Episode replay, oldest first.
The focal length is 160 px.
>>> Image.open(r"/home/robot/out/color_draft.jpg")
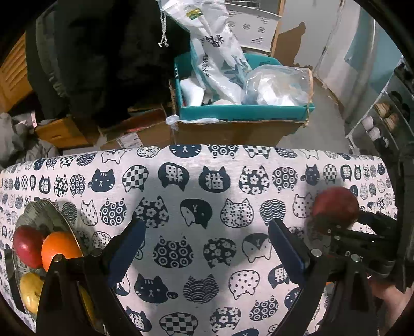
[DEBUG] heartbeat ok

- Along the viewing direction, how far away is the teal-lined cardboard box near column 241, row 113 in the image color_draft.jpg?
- 311 mm
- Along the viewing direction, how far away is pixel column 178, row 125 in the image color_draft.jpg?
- 323 mm
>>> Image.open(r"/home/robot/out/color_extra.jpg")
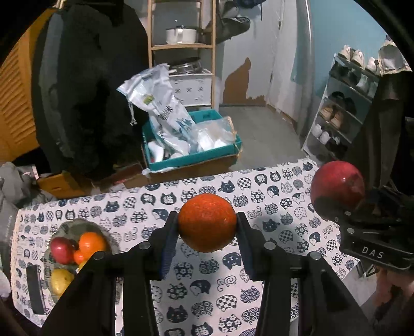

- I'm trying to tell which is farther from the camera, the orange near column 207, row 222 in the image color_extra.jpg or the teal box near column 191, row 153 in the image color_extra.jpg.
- the teal box
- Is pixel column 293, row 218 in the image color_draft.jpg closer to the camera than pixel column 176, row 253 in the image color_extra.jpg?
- yep
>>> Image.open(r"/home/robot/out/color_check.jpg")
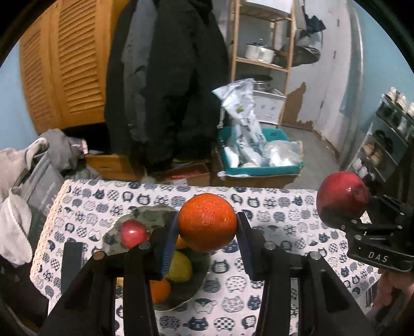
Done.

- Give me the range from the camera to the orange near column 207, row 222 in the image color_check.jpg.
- 97 mm
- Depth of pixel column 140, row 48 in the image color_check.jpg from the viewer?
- 361 mm
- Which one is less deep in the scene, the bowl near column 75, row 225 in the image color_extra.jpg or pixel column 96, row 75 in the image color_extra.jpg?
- the bowl near column 75, row 225 in the image color_extra.jpg
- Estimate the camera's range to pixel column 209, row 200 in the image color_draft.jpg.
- 183 mm
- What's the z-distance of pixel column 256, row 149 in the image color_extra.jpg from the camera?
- 1145 mm
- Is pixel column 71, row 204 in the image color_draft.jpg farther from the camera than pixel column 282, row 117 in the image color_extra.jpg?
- nope
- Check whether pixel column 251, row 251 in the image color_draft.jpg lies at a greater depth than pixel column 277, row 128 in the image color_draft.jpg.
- nope
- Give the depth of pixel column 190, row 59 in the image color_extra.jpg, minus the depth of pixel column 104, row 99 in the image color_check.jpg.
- 171 mm
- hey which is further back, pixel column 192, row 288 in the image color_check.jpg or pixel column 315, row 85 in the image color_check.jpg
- pixel column 315, row 85 in the image color_check.jpg
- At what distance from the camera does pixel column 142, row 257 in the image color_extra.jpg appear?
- 63 mm
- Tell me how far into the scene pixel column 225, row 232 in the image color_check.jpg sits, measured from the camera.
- 98 mm
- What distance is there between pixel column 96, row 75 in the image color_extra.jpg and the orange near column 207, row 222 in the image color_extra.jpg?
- 558 mm
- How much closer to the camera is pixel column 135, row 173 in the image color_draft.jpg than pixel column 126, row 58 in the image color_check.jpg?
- 196 mm
